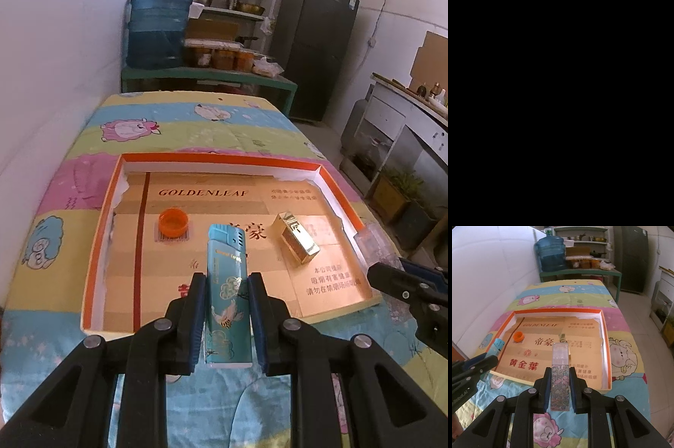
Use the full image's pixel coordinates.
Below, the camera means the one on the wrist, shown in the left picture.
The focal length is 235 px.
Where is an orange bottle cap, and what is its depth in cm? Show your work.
Position in the image: (174, 222)
Edge pixels: (158, 223), (188, 223)
Size in the image = 188 - 158 = 30 px
Actual size: about 3.1 cm
Depth = focal length * actual size / size in the image = 235 * 3.1 / 30 = 24.3 cm
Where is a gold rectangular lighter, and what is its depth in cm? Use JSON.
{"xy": [296, 237], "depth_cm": 24.2}
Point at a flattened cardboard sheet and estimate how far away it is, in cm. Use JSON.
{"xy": [224, 197], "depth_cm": 29.5}
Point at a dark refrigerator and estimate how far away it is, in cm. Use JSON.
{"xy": [315, 45], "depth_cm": 152.1}
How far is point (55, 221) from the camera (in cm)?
22.1
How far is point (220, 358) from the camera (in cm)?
10.0
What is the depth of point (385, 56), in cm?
129.8
